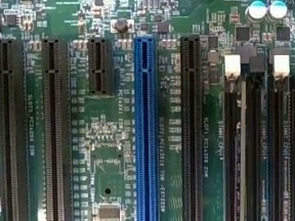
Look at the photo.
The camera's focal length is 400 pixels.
Q1. How much is the distance from the surface at (28, 82) to the ram @ (240, 191)? Roughly is fine. Don't use digits.
A1. Four inches

Q2. How far from the camera would you say the surface at (60, 142) is? Roughly is fine. Don't use digits.
A2. Seven inches

Q3. The ram @ (240, 191) is how far from the camera? Roughly is fine. Don't use digits.
A3. Seven inches

